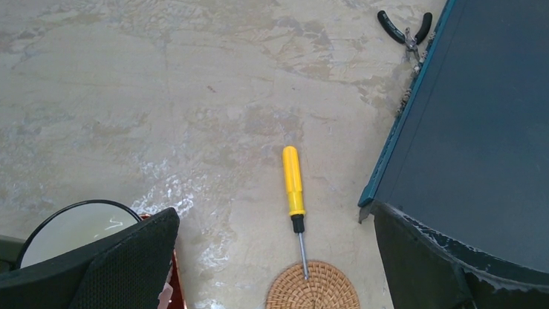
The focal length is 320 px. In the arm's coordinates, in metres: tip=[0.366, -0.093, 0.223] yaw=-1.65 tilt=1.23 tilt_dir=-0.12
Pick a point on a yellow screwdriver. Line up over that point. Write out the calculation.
Yellow screwdriver: at (289, 154)
Where the gripper would land: (265, 257)
Error right in the picture ≈ 0.023 m
Error up in the picture ≈ 0.113 m
Picture right, in the arm's axes = (cos(yaw), sin(yaw)) = (cos(-1.65), sin(-1.65)) = (-0.079, -0.997)
Picture up, in the arm's axes = (-sin(yaw), cos(yaw)) = (0.997, -0.079)
Move = error right × picture right + error up × picture up = 0.023 × (-0.079, -0.997) + 0.113 × (0.997, -0.079) = (0.111, -0.032) m
New position = tip + move = (0.366, -0.093) + (0.111, -0.032) = (0.477, -0.125) m
Length of the move = √(0.111² + (-0.032)²) = 0.116 m
Lined up before the move (within 0.02 m)? 0.116 ≥ 0.02, so no
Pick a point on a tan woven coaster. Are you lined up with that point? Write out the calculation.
Tan woven coaster: at (313, 304)
Where the gripper would land: (265, 257)
Error right in the picture ≈ 0.050 m
Error up in the picture ≈ -0.046 m
Picture right, in the arm's axes = (cos(yaw), sin(yaw)) = (cos(-1.65), sin(-1.65)) = (-0.079, -0.997)
Picture up, in the arm's axes = (-sin(yaw), cos(yaw)) = (0.997, -0.079)
Move = error right × picture right + error up × picture up = 0.050 × (-0.079, -0.997) + (-0.046) × (0.997, -0.079) = (-0.050, -0.046) m
New position = tip + move = (0.366, -0.093) + (-0.050, -0.046) = (0.316, -0.139) m
Length of the move = √((-0.050)² + (-0.046)²) = 0.068 m
Lined up (within 0.02 m)? 0.068 ≥ 0.02, so no
